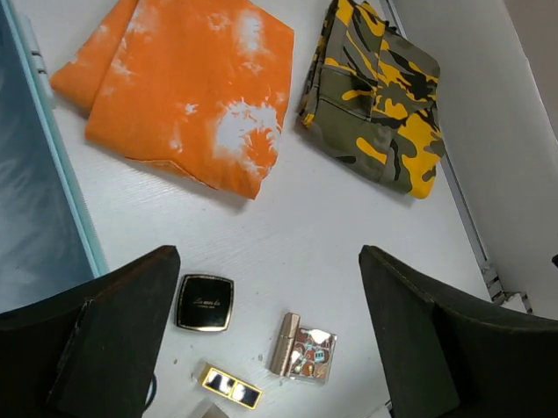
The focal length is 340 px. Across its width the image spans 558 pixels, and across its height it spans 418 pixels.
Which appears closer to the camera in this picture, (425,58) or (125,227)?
(125,227)

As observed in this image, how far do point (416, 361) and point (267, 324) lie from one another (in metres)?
0.39

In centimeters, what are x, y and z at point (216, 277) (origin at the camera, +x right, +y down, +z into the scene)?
(-7.7, 8.4, 42.6)

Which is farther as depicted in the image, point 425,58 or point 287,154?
point 425,58

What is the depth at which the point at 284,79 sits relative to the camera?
19.02 inches

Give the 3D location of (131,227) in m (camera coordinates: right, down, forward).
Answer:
(-0.175, 0.022, 0.408)

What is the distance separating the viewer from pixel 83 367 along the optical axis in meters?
0.08

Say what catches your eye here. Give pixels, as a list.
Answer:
- orange tie-dye cloth (188, 83)

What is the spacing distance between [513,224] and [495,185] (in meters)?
0.08

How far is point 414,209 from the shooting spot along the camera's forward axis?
61.1 cm

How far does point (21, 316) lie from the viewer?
7.5 cm

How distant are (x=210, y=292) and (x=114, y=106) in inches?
9.56

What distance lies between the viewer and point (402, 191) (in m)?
0.57

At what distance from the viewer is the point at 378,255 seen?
12.6 cm

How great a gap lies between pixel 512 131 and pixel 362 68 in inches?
12.12

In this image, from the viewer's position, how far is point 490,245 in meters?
0.71

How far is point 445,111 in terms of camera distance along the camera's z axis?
27.65 inches

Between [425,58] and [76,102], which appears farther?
[425,58]
